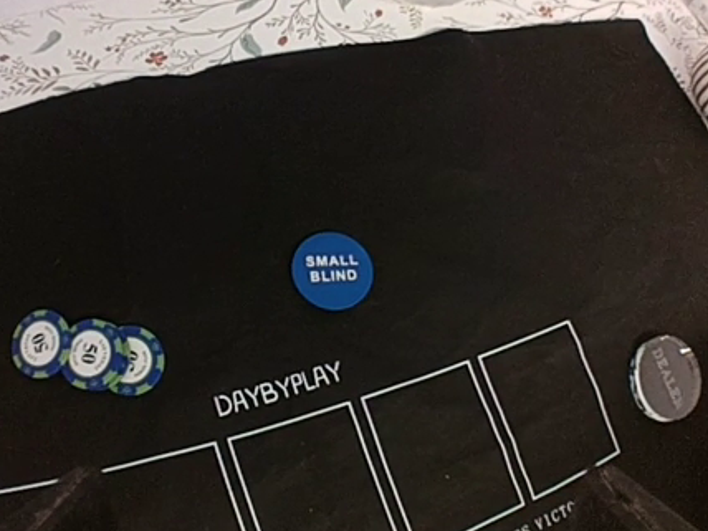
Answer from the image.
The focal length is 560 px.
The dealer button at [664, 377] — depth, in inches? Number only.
13.6
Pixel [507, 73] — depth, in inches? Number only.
16.6
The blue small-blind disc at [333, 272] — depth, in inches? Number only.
13.2
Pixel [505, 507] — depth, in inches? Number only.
11.9
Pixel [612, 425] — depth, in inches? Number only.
13.0
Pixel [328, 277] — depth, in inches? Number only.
13.1
